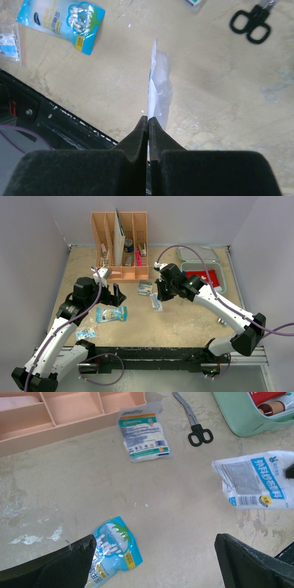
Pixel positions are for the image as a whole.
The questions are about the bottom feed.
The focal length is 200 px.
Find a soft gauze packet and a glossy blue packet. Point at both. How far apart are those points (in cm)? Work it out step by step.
Soft gauze packet: pixel (144, 433), depth: about 38.6 cm
Glossy blue packet: pixel (112, 552), depth: about 32.0 cm
Gap across the image: about 21.8 cm
Depth gap = 38.6 - 32.0 = 6.6 cm
Distance = sqrt(gap across the image^2 + depth gap^2) = sqrt(21.8^2 + 6.6^2) = 22.8 cm
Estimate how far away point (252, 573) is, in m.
0.10
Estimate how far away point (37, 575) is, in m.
0.08
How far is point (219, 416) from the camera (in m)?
0.48
